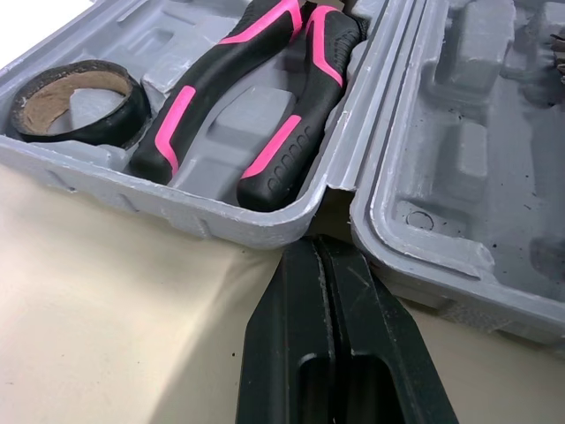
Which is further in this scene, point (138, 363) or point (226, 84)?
point (226, 84)

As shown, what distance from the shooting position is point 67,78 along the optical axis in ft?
0.411

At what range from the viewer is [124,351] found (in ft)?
0.284

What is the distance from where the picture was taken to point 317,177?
0.287ft

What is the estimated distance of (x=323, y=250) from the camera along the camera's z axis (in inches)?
3.28

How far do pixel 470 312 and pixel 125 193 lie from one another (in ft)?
0.292

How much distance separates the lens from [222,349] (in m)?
0.086

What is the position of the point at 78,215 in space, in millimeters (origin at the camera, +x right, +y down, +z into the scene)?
(-65, 1, 108)

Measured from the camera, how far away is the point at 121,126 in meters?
0.110

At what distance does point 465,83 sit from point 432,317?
88mm

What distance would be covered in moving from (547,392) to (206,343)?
3.19 inches

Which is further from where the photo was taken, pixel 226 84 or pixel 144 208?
pixel 226 84

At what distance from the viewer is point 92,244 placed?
103mm

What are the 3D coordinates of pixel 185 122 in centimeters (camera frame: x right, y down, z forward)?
(-3.0, -2.8, 10.7)

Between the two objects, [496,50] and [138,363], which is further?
[496,50]

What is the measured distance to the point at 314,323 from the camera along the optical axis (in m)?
0.062

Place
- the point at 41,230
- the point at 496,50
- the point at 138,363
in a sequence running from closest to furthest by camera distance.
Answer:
the point at 138,363 < the point at 41,230 < the point at 496,50

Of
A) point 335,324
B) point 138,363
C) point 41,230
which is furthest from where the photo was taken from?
point 41,230

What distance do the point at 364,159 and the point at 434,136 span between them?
3.8cm

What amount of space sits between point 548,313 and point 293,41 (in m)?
0.129

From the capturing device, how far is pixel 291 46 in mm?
144

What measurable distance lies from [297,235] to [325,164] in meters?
0.020

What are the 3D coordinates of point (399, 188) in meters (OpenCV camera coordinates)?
(0.036, -0.008, 0.107)
